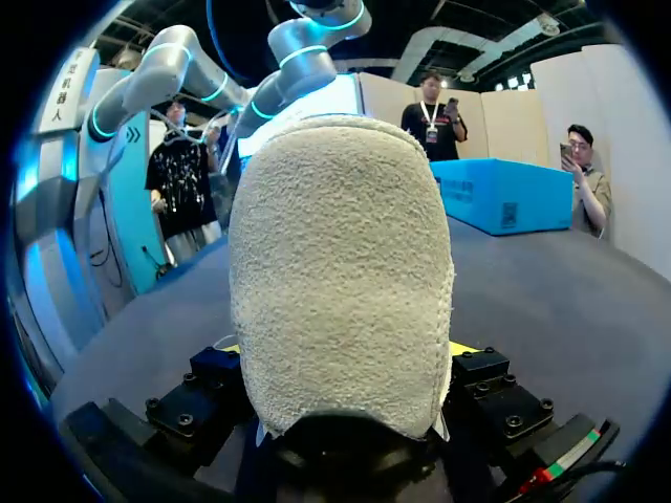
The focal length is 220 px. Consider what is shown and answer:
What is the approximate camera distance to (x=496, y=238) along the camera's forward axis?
0.331 m

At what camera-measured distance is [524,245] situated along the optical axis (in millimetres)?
286

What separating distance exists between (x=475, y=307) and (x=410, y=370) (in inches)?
5.99

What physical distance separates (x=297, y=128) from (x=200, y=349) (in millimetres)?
187

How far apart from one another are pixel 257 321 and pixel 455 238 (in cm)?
36.6

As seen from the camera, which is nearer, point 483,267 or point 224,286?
point 483,267

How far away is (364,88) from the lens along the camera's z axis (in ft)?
5.034

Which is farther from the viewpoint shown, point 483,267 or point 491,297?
point 483,267

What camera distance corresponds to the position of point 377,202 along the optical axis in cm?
5.8

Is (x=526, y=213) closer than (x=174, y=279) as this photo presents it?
No

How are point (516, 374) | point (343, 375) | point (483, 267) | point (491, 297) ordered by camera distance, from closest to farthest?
point (343, 375) < point (516, 374) < point (491, 297) < point (483, 267)

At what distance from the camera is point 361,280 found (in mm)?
58

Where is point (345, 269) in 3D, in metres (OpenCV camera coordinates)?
(-0.001, 0.003, 0.058)

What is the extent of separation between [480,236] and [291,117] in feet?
5.877

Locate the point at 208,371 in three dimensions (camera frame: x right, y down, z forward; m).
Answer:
(-0.056, 0.044, 0.065)

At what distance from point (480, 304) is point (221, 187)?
2.518 metres

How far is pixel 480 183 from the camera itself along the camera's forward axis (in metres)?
0.356

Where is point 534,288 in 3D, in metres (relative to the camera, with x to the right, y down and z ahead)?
(0.199, 0.034, 0.177)

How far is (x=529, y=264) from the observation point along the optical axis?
226mm

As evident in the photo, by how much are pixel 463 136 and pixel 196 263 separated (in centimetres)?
199.0

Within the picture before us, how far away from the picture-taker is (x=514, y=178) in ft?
0.996

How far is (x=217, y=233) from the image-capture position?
1317mm

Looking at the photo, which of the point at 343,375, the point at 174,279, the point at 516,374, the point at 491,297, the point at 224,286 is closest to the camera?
the point at 343,375
